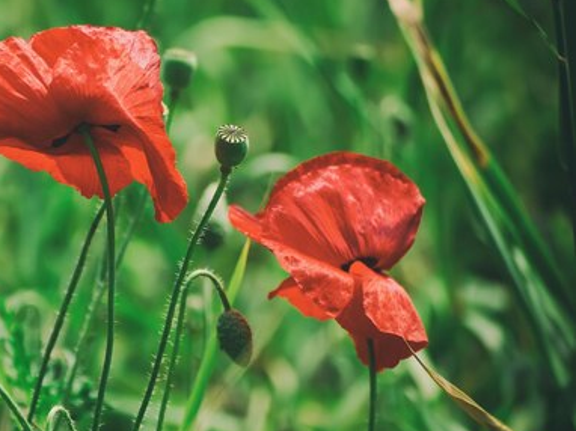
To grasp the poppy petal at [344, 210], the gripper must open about 4.5 cm.
